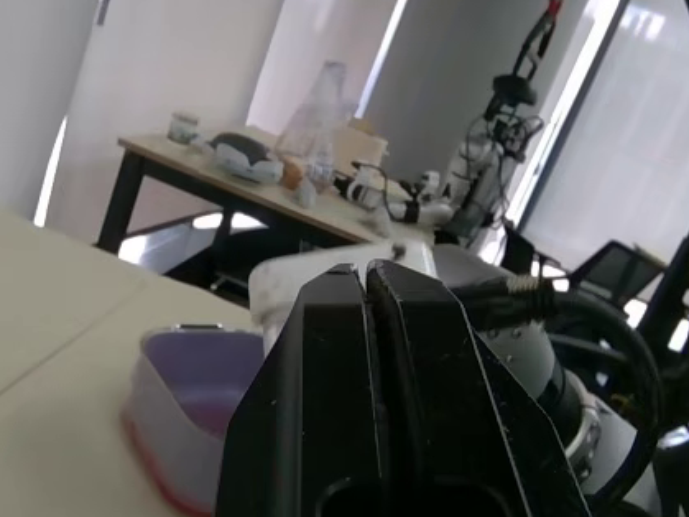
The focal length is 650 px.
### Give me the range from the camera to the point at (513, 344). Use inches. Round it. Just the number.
11

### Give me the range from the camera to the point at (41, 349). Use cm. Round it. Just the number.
55

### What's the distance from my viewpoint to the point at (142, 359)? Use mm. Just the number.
462

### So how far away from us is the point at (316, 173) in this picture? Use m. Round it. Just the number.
1.65

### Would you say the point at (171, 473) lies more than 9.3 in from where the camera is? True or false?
true

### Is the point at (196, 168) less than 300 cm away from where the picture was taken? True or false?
true

